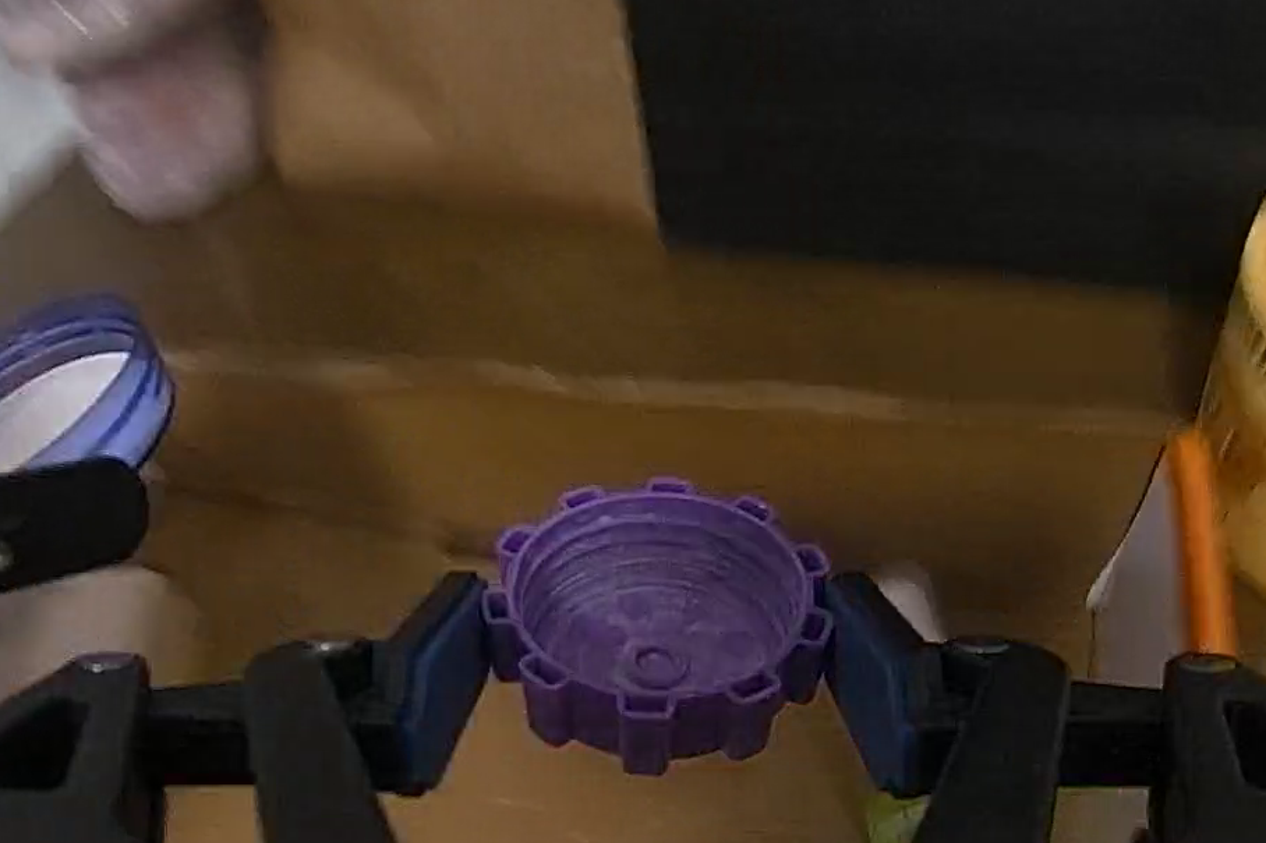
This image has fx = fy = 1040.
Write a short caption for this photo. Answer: A gripper holds a round purple cap with a ridged rim above a brown surface.
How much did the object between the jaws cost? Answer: I can't tell its price from the photo.
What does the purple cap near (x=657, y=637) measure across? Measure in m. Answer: roughly 0.043 metres
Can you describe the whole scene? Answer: Two dark gripper jaws with blue pads hold a purple, cap-like object with its open side showing. Behind it is a brown surface with a large black area at the upper right. A blue ring-shaped object is at the left, blurry pinkish shapes are at the upper left, and orange and yellow items are at the right edge.
